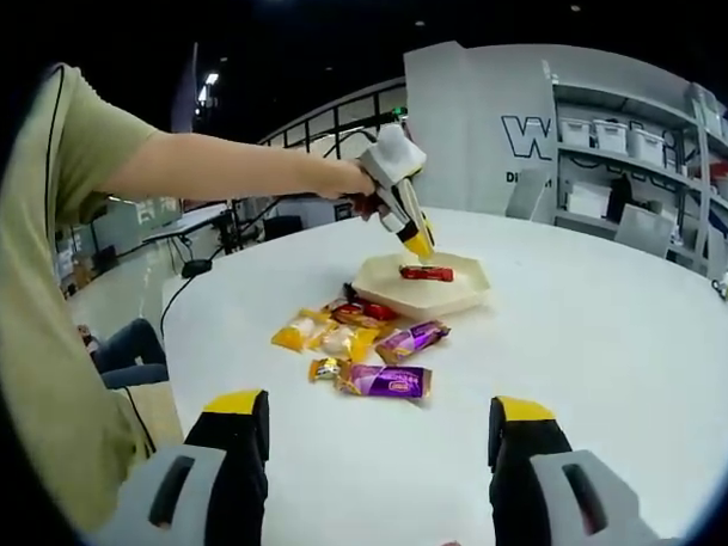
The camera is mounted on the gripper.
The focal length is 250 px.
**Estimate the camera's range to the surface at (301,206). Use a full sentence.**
The camera sees the surface at (301,206) at a depth of 2.70 metres.

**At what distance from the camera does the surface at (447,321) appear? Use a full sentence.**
Relative to the camera, the surface at (447,321) sits at a depth of 0.31 metres.

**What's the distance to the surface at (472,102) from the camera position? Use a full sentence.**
The range from the camera to the surface at (472,102) is 2.10 metres.

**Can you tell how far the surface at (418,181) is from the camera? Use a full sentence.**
The distance between the camera and the surface at (418,181) comes out to 2.78 metres.

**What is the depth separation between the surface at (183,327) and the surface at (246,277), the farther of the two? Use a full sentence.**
Subtracting the depth of the surface at (183,327) from that of the surface at (246,277) gives 0.18 metres.

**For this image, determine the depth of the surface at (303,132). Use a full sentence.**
The distance between the camera and the surface at (303,132) comes out to 4.49 metres.

